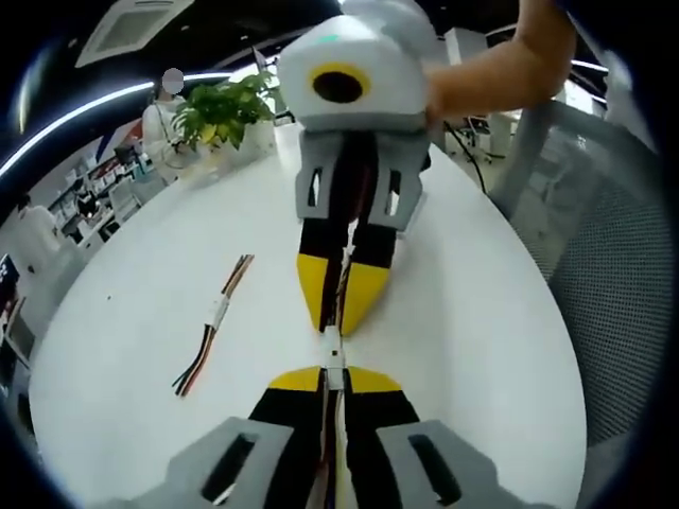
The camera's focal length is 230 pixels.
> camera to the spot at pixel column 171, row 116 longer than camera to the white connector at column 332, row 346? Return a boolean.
True
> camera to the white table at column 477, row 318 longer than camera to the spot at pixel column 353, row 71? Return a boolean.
True
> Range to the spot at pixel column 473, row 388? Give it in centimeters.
9.8 cm
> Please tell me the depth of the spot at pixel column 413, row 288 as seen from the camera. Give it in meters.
0.163 m
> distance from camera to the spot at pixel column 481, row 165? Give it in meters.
2.232 m
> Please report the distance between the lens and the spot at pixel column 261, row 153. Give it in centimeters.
60.1 cm
